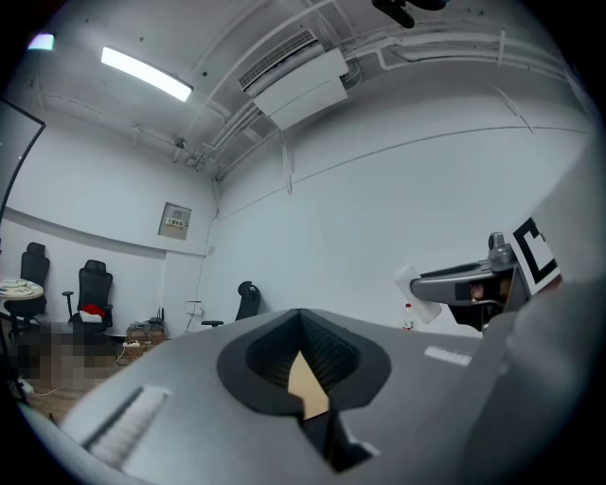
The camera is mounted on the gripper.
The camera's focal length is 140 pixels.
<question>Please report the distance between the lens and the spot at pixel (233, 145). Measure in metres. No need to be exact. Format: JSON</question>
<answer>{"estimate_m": 2.1}</answer>
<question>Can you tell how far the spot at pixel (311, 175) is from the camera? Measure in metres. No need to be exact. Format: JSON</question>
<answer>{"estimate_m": 1.4}</answer>
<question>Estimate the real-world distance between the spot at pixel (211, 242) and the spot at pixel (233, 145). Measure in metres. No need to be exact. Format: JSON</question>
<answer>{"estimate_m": 1.8}</answer>
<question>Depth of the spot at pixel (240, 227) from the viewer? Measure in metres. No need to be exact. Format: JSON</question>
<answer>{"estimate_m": 2.0}</answer>
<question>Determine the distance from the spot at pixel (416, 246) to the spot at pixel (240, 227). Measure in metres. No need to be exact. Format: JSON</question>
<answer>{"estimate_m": 2.0}</answer>
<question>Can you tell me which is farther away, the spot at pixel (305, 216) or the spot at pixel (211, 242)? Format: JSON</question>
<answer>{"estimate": "spot at pixel (211, 242)"}</answer>
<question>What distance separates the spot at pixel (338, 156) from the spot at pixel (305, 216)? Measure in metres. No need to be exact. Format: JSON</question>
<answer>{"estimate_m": 0.7}</answer>
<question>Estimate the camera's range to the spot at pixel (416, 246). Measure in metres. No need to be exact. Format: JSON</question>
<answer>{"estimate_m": 0.8}</answer>
